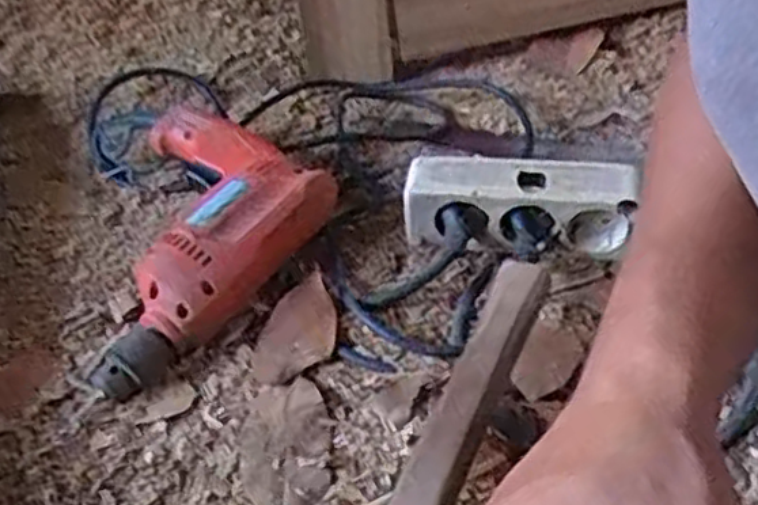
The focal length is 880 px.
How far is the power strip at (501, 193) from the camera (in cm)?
60.7
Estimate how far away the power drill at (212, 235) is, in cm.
62.1
